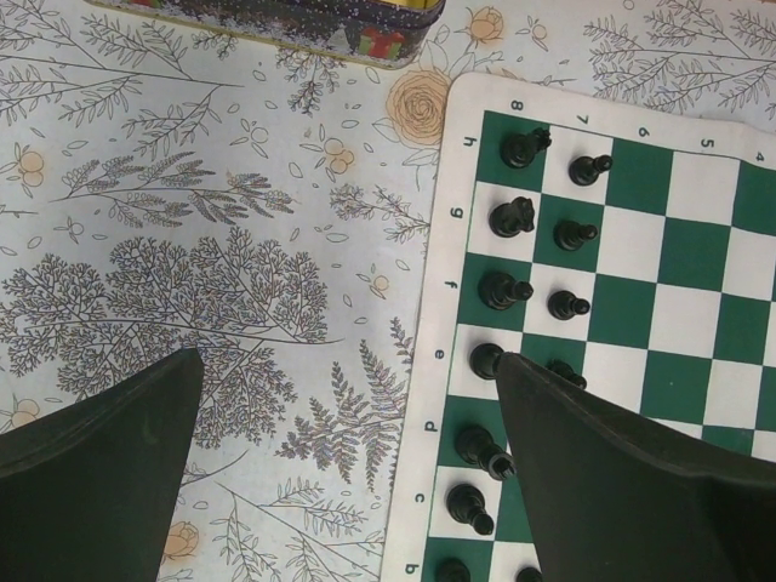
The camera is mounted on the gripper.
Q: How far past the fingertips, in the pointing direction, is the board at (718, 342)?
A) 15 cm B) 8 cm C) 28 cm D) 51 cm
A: B)
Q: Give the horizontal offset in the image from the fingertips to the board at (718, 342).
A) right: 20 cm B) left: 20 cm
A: A)
